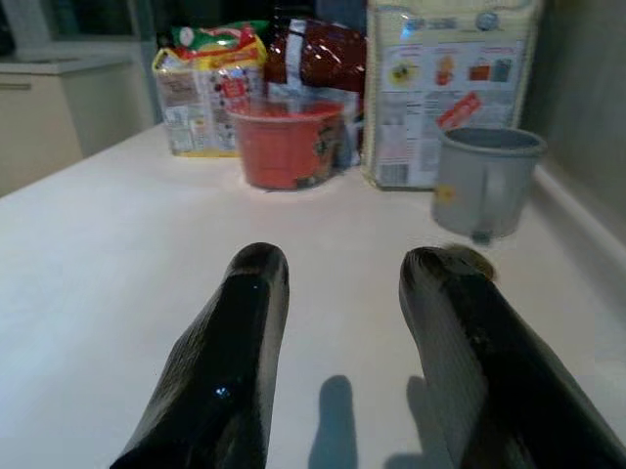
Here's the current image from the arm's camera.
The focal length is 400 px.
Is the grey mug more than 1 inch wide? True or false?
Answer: true
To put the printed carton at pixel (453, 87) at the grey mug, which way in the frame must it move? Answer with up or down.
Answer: down
